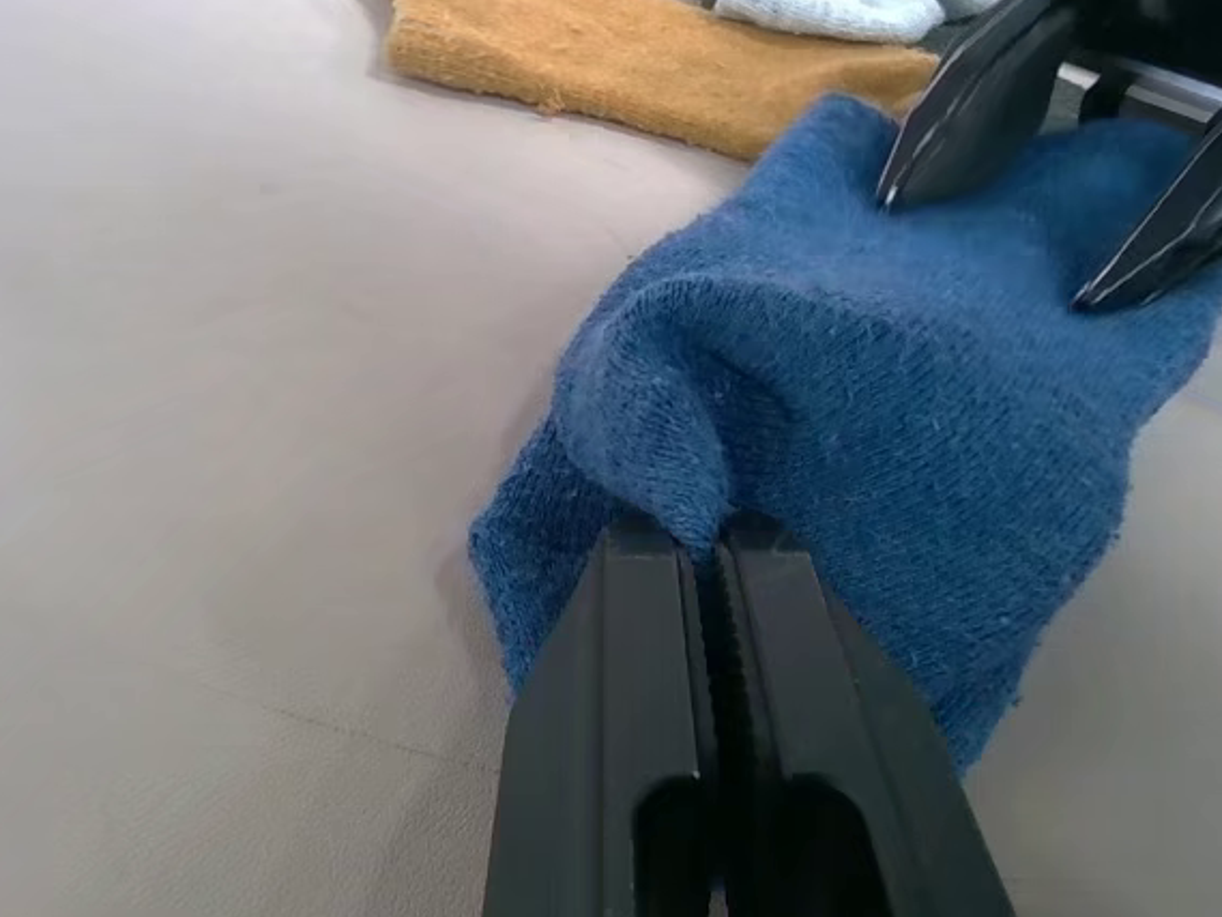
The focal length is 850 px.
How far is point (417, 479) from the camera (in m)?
0.104
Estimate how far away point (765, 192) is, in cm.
15.8
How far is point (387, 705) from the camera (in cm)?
8.6
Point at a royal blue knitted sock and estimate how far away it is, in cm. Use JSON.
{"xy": [926, 464], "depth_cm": 10.0}
